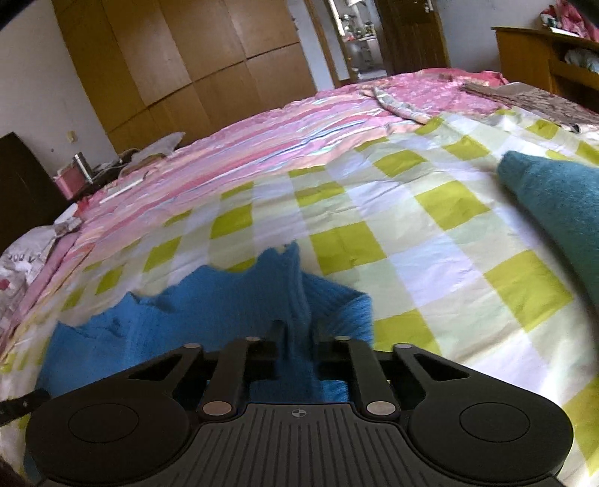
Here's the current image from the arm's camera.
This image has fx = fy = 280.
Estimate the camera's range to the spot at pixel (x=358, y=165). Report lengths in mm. About 361 millimetres.
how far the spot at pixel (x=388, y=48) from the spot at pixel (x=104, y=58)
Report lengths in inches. About 121.3 inches.
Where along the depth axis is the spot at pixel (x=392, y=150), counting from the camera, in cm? 35.7 centimetres or so.
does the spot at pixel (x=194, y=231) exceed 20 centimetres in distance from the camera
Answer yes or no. Yes.
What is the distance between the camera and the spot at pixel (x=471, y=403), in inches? 2.0 inches or so.
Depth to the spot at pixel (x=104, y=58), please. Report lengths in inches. I'd say 52.6 inches.
